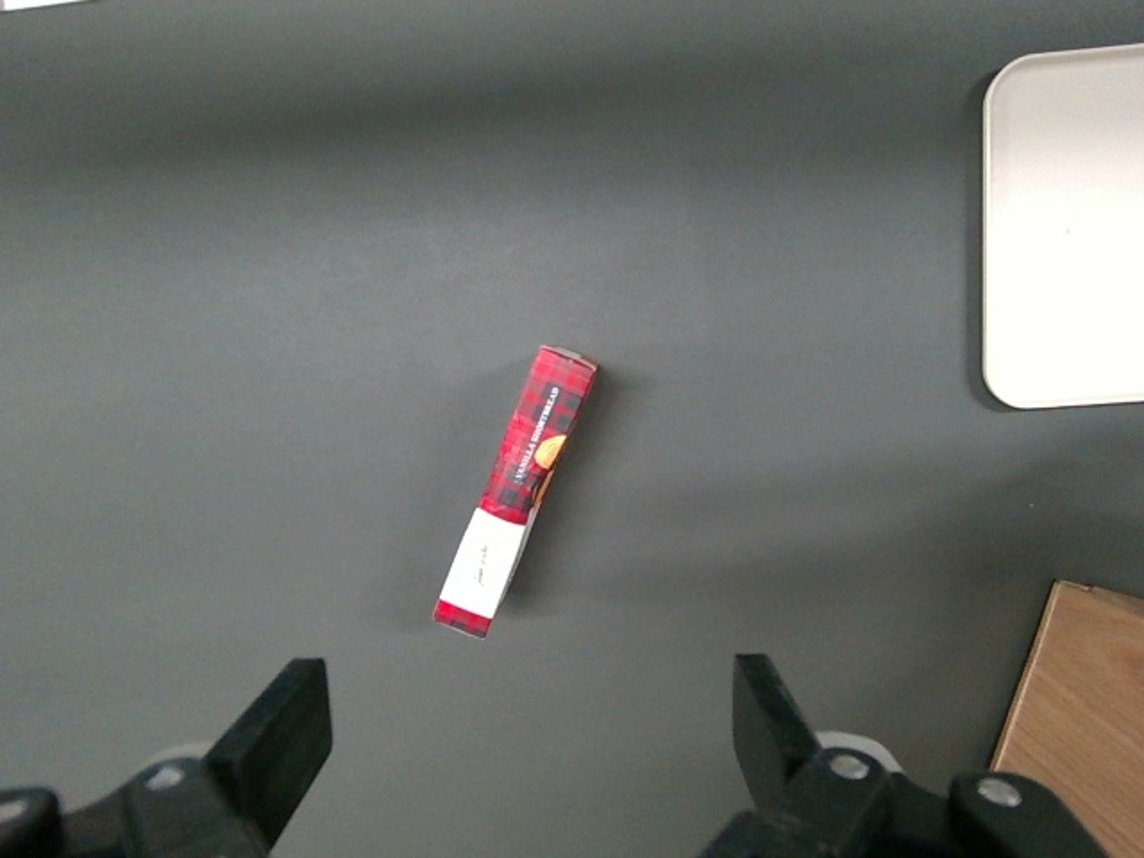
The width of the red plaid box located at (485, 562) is 4.1 centimetres.
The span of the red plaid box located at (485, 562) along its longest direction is 21.3 centimetres.
